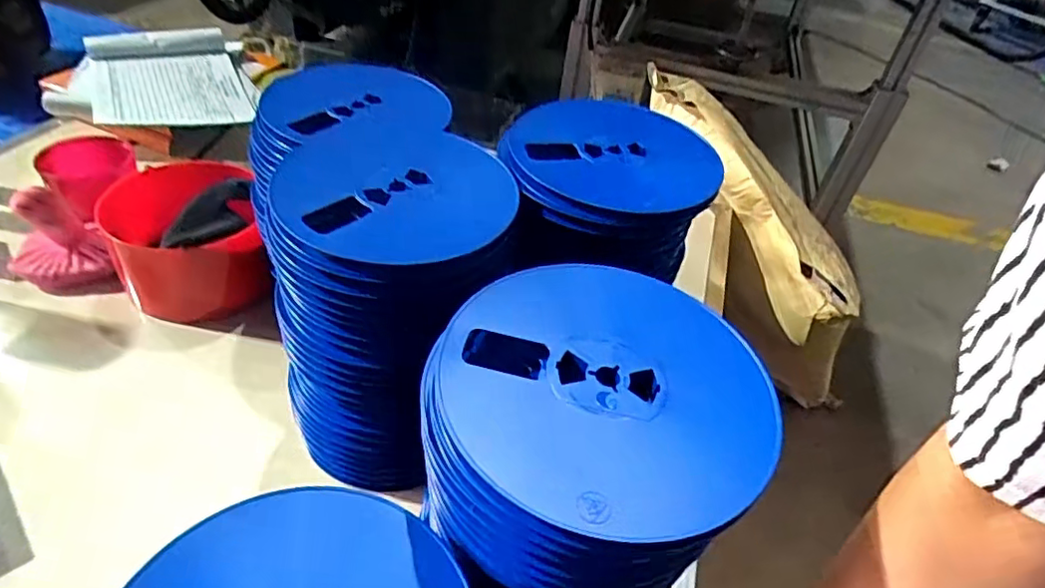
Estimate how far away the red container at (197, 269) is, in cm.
71.0
